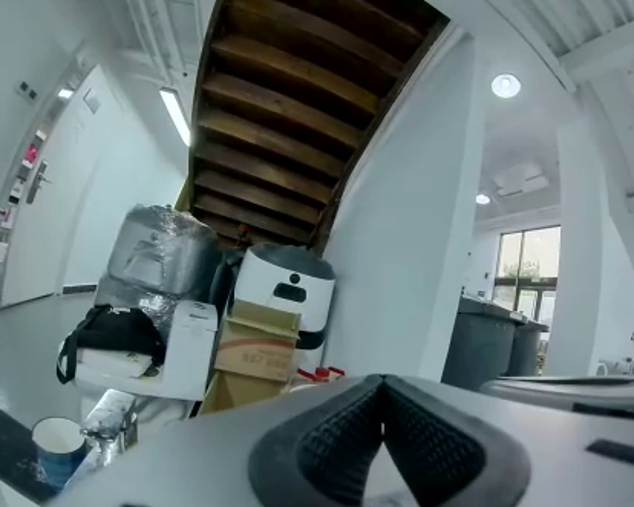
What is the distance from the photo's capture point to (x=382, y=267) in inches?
39.75

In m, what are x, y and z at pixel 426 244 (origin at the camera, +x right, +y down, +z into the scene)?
(0.371, -0.034, 0.726)

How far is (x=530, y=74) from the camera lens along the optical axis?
2.269m

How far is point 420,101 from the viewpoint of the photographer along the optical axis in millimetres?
1203

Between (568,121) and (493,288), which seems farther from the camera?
(493,288)

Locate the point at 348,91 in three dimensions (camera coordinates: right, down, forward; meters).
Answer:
(0.150, -1.051, 1.324)

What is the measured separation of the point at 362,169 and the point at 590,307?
6.463ft

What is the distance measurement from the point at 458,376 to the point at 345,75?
1.812 meters

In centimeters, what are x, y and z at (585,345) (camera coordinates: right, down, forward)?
(117.0, 42.5, 53.7)

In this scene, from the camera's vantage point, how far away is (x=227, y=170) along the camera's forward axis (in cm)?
197.8

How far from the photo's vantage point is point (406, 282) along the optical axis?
77.6 centimetres

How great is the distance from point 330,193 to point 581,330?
6.476 feet

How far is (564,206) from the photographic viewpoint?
812mm

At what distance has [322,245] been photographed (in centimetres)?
243.6

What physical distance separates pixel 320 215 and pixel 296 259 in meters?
0.986

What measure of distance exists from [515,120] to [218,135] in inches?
215.17

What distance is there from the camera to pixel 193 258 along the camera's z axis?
50.01 inches

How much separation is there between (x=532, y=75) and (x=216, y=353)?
214.31 inches

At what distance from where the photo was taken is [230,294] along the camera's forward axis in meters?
1.284

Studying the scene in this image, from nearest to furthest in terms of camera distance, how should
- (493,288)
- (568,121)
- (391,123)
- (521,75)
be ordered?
(568,121), (391,123), (521,75), (493,288)

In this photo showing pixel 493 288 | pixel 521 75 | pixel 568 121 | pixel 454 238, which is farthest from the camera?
pixel 493 288

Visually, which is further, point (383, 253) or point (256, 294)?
point (256, 294)

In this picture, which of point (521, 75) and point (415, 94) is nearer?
point (415, 94)
